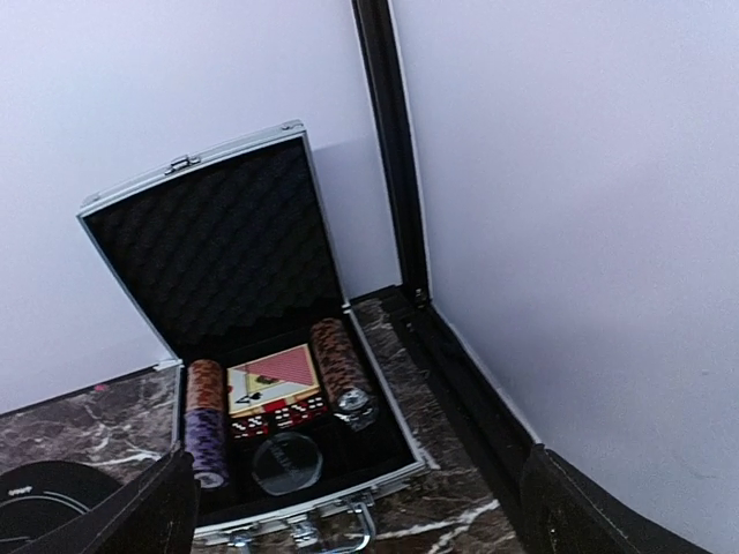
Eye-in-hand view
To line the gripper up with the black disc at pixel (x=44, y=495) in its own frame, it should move 34.9 cm left and 25.8 cm down.
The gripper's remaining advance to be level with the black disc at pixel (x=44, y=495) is 9.8 cm.
